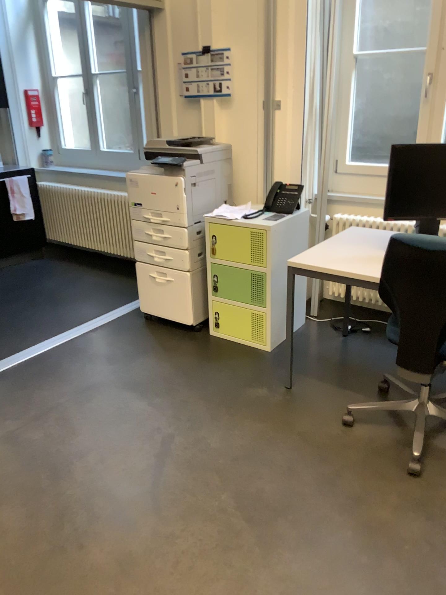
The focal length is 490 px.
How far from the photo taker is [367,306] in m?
3.64

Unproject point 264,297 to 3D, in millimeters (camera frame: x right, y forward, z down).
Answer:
(256, 2943, 39)

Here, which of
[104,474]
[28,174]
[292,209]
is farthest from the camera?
[28,174]

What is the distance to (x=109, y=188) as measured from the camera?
15.2 feet

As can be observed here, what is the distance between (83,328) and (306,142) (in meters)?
1.97

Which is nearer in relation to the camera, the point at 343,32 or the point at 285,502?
the point at 285,502

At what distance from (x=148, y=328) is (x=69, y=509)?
165cm

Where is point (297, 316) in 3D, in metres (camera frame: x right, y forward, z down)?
(0.50, 3.27, 0.17)

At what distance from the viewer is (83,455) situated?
87.0 inches

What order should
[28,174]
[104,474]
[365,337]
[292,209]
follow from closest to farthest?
1. [104,474]
2. [292,209]
3. [365,337]
4. [28,174]

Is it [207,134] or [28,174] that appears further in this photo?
[28,174]

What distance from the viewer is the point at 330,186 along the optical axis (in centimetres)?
362

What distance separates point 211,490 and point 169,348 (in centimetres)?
128

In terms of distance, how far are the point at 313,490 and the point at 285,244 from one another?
146cm

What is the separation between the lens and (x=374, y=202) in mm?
3422

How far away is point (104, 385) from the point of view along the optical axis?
9.07 ft

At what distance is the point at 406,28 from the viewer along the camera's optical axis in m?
3.04

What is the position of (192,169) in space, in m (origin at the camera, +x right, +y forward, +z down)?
(-0.18, 3.05, -0.75)

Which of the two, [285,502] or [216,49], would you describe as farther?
[216,49]

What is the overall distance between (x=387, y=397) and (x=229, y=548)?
1.15 m

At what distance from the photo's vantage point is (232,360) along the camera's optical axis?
9.81 feet

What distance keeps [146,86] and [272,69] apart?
1095 mm

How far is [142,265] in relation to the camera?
11.1 ft
